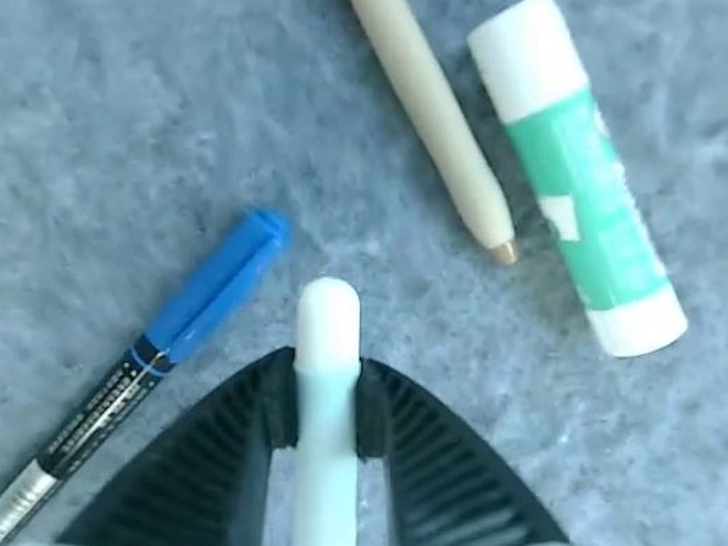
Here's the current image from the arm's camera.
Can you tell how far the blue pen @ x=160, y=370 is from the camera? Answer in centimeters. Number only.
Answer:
15
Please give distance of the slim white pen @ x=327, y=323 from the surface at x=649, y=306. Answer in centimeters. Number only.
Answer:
7
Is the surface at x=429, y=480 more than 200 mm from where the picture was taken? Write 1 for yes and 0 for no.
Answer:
0
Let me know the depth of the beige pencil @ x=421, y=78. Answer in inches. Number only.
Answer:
5
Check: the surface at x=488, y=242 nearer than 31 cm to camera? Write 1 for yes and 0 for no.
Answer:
1
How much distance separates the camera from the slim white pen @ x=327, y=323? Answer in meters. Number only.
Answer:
0.12
